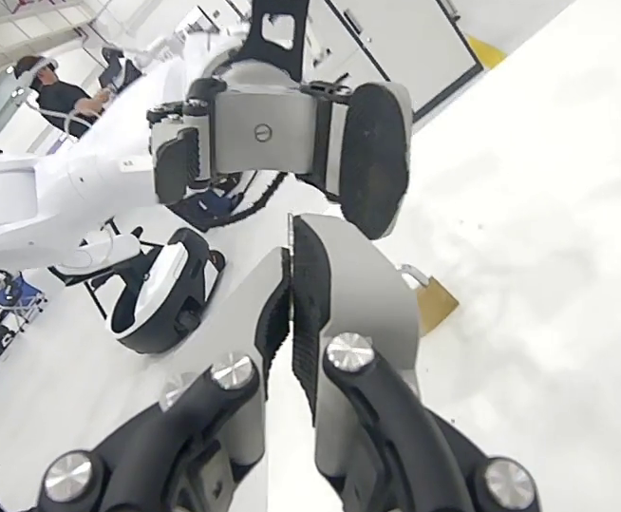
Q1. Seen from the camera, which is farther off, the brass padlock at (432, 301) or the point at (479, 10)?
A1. the point at (479, 10)

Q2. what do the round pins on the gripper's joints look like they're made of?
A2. they look like shiny silver metal.

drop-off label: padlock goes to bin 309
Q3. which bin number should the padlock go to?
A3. bin 309

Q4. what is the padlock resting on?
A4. a white surface

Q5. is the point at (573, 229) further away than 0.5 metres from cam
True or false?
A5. false

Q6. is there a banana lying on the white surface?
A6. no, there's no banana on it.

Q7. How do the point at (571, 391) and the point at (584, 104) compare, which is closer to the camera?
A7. the point at (571, 391)

